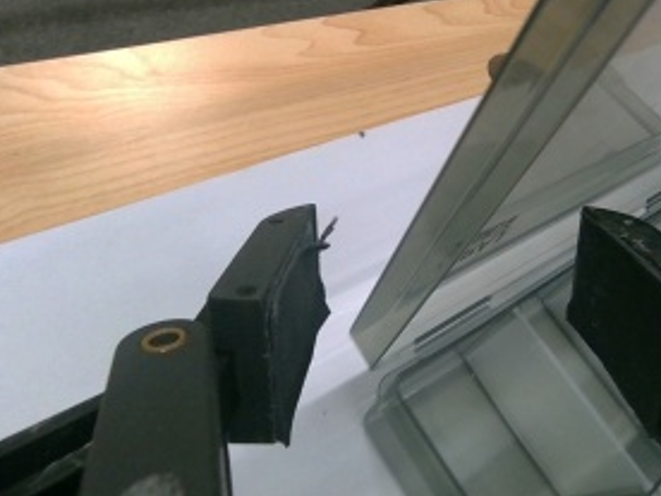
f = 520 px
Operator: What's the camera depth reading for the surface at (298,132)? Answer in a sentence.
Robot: That's 263 mm.
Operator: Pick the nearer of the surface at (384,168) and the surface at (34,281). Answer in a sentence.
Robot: It looks like the surface at (34,281) is nearer.
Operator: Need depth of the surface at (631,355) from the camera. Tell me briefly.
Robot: Approximately 79 mm.
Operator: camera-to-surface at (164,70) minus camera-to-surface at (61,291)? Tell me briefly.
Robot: About 86 mm further away.
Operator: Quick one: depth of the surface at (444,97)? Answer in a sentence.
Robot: I'd estimate 303 mm.
